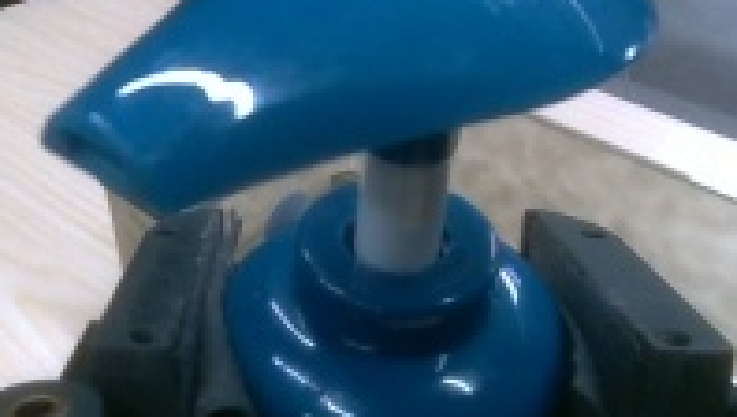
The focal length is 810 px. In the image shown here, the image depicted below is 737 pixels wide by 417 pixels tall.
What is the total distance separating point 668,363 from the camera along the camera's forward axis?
68 millimetres

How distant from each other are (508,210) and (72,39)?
0.337 meters

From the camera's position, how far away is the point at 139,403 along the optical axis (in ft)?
0.214

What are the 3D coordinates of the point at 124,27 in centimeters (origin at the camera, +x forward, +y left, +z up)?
(56.6, 17.5, 12.9)

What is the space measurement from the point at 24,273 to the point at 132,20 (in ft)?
0.881

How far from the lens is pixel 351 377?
6.6 cm

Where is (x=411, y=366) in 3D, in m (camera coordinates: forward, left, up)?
(0.066, -0.003, -0.013)

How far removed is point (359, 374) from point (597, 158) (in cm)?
29.8

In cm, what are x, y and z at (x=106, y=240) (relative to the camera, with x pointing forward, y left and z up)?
(38.5, 12.8, -1.5)

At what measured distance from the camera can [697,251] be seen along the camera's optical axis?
0.334 m

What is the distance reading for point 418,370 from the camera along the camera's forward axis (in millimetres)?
66

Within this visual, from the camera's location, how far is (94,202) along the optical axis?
40.7 centimetres

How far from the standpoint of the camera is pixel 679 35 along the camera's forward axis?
6.882 feet

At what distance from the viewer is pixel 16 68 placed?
51.1cm

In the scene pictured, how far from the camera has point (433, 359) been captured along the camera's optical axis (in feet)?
0.220
